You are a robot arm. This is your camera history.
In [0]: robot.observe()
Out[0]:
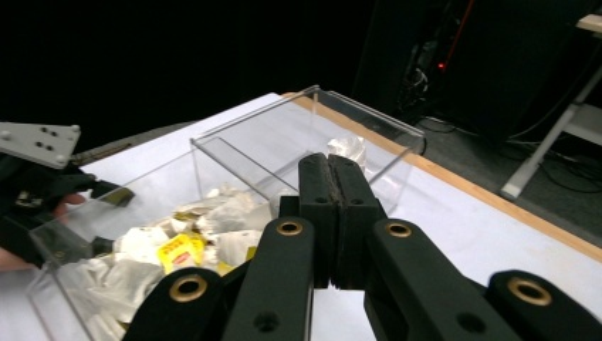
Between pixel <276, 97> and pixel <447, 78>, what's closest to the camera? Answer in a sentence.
Pixel <276, 97> is closer to the camera.
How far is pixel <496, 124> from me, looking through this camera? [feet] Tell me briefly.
Somewhere near 5.0 ft.
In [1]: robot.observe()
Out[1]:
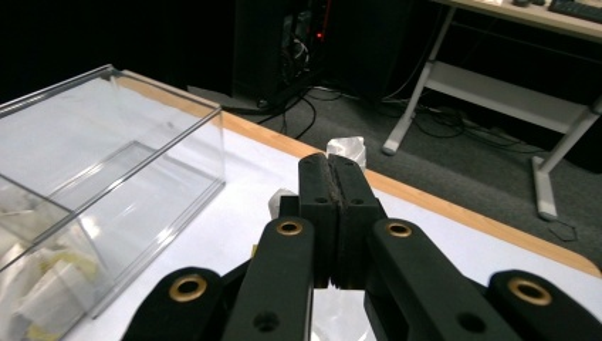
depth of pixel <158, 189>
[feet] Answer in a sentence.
Its depth is about 0.9 ft.
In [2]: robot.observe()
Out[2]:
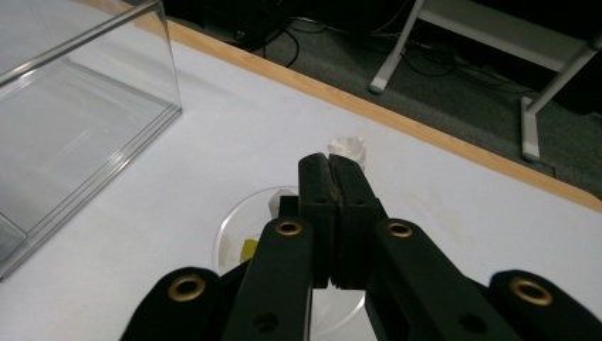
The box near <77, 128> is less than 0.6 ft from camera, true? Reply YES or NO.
NO
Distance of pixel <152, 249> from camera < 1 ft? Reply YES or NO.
YES
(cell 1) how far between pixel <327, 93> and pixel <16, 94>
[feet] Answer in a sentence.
It comes to 5.0 ft.
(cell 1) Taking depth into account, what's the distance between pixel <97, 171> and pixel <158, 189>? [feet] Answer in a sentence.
My estimate is 0.5 ft.
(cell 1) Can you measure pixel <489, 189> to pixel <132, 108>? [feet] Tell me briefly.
~5.2 ft
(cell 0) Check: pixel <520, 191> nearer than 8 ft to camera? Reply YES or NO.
YES
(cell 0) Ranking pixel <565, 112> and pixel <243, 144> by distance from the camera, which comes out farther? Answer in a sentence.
The more distant is pixel <565, 112>.
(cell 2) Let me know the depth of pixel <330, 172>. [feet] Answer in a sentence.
It's about 0.4 ft away.
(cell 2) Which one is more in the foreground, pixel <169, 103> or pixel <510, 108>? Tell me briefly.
Closer: pixel <169, 103>
